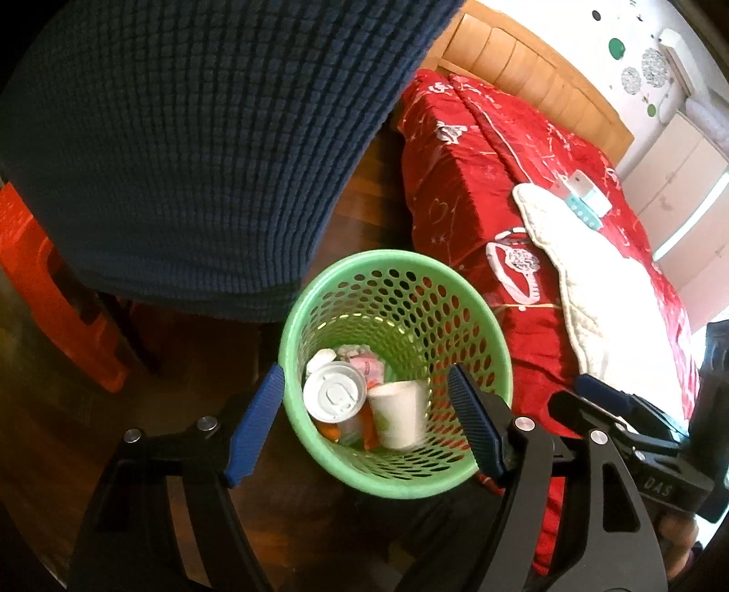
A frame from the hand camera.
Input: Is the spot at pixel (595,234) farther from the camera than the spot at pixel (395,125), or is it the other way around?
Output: spot at pixel (395,125)
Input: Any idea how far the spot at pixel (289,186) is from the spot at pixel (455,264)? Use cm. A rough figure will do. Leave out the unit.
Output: 43
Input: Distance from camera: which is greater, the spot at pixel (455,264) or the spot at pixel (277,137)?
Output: spot at pixel (455,264)
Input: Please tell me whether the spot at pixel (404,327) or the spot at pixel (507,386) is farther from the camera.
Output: spot at pixel (404,327)
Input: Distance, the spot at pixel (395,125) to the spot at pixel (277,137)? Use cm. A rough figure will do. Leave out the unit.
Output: 143
